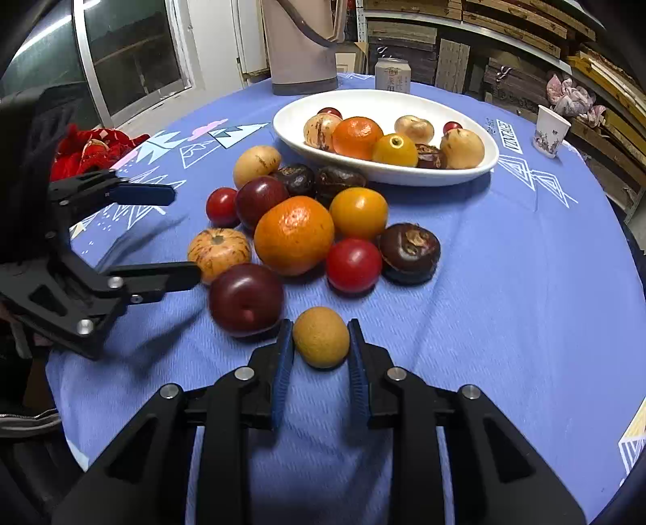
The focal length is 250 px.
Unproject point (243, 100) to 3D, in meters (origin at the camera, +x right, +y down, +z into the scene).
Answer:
(-0.173, -0.379, 0.458)

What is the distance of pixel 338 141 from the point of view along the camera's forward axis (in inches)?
7.77

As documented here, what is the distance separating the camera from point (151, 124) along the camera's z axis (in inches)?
36.76

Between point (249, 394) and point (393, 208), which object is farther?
point (393, 208)

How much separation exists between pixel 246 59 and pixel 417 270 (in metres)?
1.724

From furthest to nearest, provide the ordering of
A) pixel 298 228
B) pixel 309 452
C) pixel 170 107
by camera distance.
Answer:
pixel 170 107 → pixel 298 228 → pixel 309 452

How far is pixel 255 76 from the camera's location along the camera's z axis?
123.9cm

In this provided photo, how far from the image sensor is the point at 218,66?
1026 mm

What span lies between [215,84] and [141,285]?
1.575 m

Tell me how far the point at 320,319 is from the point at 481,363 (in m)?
0.093

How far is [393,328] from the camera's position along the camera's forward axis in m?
0.128

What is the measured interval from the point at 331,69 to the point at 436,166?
43.5cm

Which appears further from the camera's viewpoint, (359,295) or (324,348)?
(359,295)

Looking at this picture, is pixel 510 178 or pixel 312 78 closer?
pixel 510 178

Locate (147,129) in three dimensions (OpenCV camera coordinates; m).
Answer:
(-0.907, -0.721, 0.932)

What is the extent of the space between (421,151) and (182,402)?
23.3cm

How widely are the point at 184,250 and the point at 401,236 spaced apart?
15.9cm

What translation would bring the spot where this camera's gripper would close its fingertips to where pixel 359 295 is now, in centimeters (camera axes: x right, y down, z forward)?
(2.2, -1.9, 1.3)

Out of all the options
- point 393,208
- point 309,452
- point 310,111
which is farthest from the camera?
point 310,111

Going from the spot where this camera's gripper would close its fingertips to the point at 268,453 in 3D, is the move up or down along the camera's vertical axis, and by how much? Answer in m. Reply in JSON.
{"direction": "down", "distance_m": 0.052}

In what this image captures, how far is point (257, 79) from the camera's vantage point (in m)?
1.277

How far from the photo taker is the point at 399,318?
0.429 ft

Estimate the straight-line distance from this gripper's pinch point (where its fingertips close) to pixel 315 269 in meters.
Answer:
0.044

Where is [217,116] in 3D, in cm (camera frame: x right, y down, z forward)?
(-20.6, -30.1, 40.3)

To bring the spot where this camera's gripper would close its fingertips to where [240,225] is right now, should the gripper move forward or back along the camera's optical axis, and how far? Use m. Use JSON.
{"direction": "forward", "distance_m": 0.058}

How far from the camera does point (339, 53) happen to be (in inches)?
39.53

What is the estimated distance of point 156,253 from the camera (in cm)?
17.7
